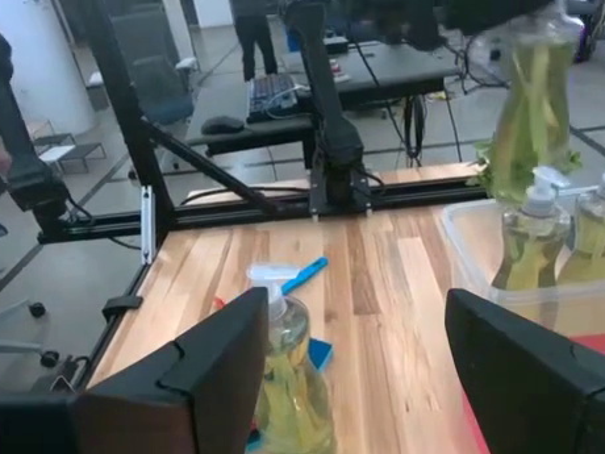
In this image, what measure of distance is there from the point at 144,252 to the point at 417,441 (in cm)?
56.1

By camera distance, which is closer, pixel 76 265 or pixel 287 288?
pixel 287 288

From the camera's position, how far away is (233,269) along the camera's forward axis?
72.8cm

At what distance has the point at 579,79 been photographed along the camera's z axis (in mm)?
3670

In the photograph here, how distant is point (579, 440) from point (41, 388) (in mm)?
551

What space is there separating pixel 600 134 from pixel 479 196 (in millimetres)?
2580

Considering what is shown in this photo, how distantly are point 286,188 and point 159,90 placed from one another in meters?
2.301

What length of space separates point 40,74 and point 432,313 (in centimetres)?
386.5

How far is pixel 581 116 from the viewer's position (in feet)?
9.866

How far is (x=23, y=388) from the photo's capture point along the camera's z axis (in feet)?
5.006

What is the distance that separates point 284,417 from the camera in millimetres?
365

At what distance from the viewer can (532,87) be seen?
0.370 metres

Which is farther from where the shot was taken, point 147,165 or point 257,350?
point 147,165

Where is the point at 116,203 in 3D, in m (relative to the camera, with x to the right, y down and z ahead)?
(-1.143, -0.145, 2.656)

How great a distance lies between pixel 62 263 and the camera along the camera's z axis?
2.172m

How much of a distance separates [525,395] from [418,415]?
0.446m

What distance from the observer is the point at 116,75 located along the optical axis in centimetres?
69.2

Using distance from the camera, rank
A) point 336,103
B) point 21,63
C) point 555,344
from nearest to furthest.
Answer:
point 555,344
point 336,103
point 21,63

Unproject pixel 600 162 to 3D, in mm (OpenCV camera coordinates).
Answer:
(1760, -381, 2444)

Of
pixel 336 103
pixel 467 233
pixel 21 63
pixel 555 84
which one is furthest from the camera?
pixel 21 63

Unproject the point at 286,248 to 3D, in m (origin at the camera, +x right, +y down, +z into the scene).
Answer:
(-0.029, 0.037, 0.761)

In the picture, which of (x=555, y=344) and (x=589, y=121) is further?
(x=589, y=121)

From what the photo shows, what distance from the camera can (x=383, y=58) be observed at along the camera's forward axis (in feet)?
4.204
